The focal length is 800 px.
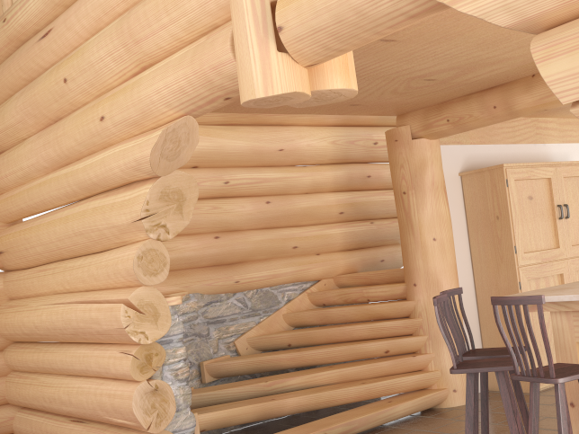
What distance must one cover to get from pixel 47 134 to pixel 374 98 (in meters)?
2.94

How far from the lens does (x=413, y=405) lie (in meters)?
7.62

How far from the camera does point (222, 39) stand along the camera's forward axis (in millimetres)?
4854

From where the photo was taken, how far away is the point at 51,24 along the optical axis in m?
7.04

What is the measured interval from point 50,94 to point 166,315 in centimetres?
225

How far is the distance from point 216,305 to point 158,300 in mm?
1931

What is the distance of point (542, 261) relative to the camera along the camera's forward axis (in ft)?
28.0

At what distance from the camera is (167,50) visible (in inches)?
220

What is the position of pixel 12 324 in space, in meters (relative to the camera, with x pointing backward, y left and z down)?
(-8.02, 2.81, 1.09)

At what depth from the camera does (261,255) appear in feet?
28.0

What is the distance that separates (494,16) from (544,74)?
0.44 metres

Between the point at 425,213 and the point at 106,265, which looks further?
the point at 425,213

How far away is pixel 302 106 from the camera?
5108 mm

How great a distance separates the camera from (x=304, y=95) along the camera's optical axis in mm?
4577

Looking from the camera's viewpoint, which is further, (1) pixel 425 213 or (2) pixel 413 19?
(1) pixel 425 213

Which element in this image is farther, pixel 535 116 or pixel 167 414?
pixel 535 116

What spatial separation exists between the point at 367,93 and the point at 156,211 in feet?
7.16

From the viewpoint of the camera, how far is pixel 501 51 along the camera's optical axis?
6069 millimetres

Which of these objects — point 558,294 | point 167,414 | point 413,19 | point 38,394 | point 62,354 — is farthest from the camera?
point 38,394

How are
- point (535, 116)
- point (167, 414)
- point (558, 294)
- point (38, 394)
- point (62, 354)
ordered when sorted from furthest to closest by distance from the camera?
point (535, 116)
point (38, 394)
point (62, 354)
point (167, 414)
point (558, 294)

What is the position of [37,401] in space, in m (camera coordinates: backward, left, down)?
(-7.82, 2.50, 1.83)

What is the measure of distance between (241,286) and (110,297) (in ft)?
7.04

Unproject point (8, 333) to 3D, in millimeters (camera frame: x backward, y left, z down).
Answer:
(-8241, 2922, 1216)
